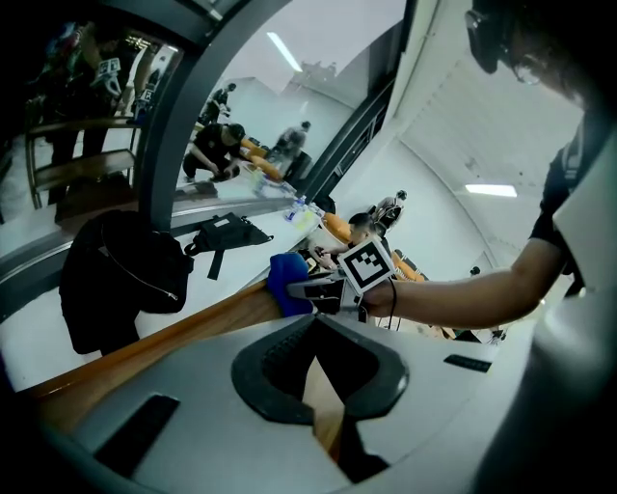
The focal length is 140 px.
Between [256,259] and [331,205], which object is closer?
[256,259]

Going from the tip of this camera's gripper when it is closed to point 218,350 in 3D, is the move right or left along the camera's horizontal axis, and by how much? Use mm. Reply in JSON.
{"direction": "left", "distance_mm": 53}

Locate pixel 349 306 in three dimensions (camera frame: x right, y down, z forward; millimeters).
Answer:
(56, 92, 206)

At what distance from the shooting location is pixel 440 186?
8.712 feet

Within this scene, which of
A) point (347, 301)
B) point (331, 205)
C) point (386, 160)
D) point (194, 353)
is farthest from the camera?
point (386, 160)

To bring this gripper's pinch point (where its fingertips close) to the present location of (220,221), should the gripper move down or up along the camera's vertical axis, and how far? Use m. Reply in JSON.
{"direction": "up", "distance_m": 0.164}

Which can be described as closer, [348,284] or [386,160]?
[348,284]

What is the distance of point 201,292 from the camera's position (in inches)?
16.26

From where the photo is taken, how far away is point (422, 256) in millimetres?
3325

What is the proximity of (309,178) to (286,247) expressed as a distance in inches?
45.04

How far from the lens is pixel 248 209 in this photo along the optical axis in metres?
0.921

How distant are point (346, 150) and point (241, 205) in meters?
1.419

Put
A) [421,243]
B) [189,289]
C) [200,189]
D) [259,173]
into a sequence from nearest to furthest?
[189,289] → [200,189] → [259,173] → [421,243]

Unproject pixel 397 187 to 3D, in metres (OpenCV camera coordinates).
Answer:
(1.913, -1.286, 2.860)

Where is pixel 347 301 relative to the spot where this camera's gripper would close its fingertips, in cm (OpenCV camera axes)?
(4.5, 3.1, 9.8)

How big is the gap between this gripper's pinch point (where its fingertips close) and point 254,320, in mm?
155

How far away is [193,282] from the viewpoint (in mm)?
414

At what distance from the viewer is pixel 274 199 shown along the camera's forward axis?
4.304ft

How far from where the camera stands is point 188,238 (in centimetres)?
50.4

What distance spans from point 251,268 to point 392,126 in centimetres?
312.2

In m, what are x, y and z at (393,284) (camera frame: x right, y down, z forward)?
(0.125, 0.060, 0.201)

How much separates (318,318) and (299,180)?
190.9cm

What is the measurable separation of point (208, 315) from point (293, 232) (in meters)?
1.047

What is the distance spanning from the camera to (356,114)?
1335 mm

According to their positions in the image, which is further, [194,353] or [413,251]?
[413,251]

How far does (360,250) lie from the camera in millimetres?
209

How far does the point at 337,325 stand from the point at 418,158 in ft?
13.034
